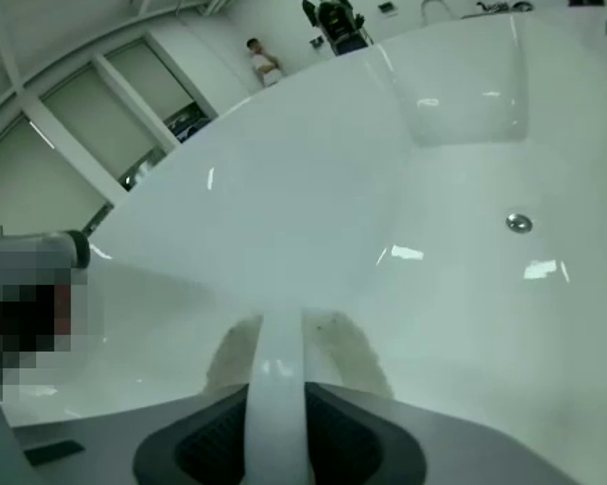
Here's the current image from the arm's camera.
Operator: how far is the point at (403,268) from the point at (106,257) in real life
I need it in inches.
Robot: About 21.4 in, straight-line.
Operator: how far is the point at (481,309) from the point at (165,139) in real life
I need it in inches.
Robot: About 120.6 in, straight-line.
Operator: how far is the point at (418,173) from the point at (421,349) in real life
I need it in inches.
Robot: About 23.8 in, straight-line.
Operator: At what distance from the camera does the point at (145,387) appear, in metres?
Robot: 0.187 m.
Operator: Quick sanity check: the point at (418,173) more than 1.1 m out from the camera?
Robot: No
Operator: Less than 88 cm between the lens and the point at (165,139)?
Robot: No
